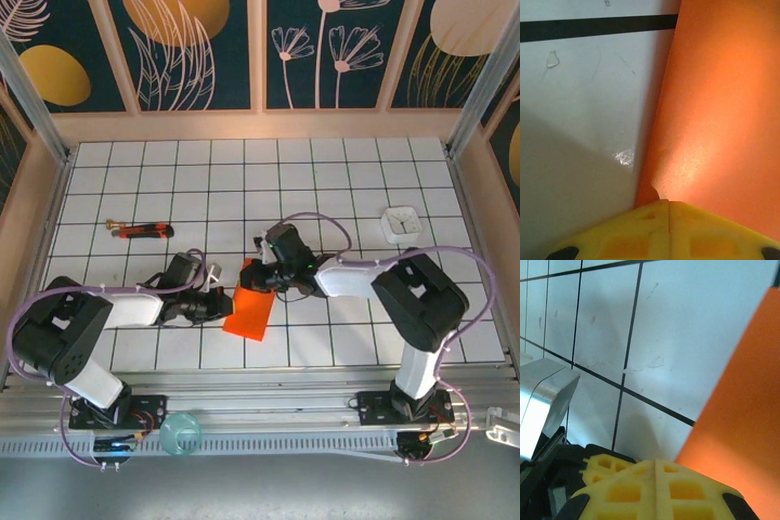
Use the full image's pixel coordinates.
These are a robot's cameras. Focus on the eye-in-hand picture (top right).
* **alignment offset from the gripper axis to the paper at 743,79:** right: 2.9 cm / up: 3.5 cm
* **TCP to the paper at 743,79 along tool axis:** 3.2 cm
